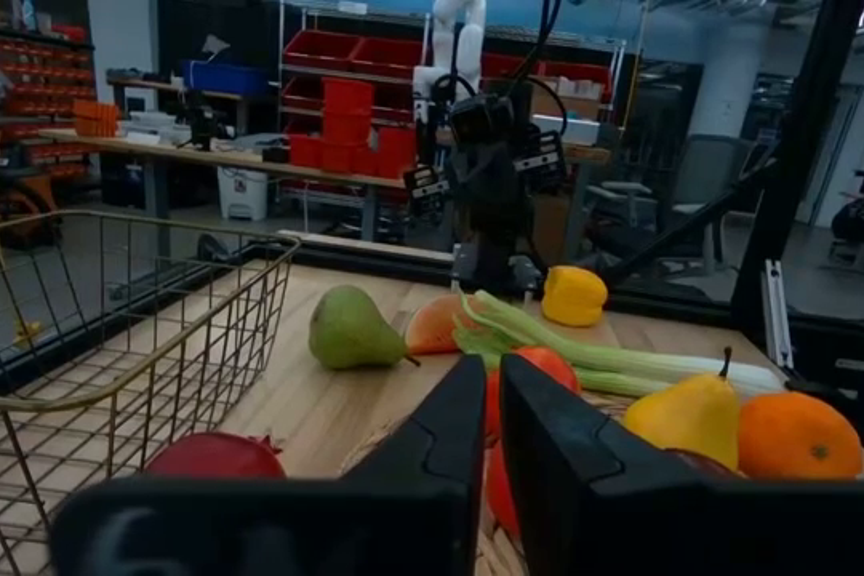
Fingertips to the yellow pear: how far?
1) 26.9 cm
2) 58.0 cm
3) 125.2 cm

1

